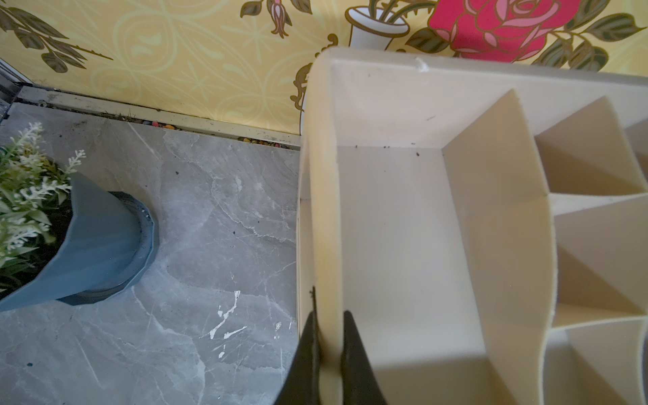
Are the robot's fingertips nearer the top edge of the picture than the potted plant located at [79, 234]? no
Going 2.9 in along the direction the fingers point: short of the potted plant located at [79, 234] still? yes
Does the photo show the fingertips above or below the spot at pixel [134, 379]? above
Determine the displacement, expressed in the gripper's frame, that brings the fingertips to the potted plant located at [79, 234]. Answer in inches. 8.6 in to the left, 1.2 in down, 4.1 in forward
